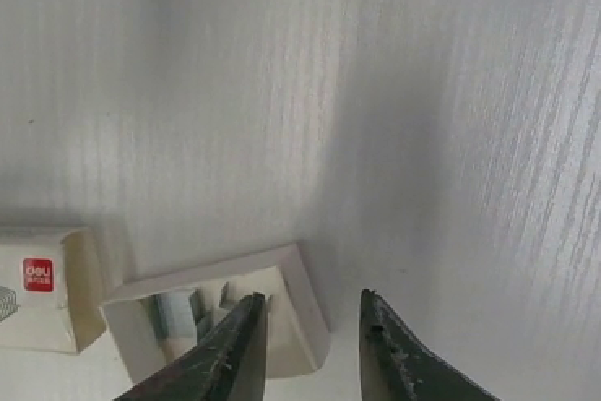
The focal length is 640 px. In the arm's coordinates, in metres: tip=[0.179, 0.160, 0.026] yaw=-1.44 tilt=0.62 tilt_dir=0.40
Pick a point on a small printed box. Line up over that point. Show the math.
Small printed box: pixel (15, 288)
Spot straight below the gripper: (325, 281)
Error right in the picture ≈ -0.079 m
Error up in the picture ≈ -0.002 m
Picture right, in the arm's axes = (cos(yaw), sin(yaw)) = (cos(-1.44), sin(-1.44)) = (0.130, -0.991)
Picture up, in the arm's axes = (-sin(yaw), cos(yaw)) = (0.991, 0.130)
Move = error right × picture right + error up × picture up = -0.079 × (0.130, -0.991) + (-0.002) × (0.991, 0.130) = (-0.012, 0.078) m
Goal = tip + move = (0.179, 0.160) + (-0.012, 0.078) = (0.167, 0.238) m
Length of the move = √((-0.012)² + 0.078²) = 0.079 m
Lined up already (within 0.02 m)? 0.079 ≥ 0.02, so no
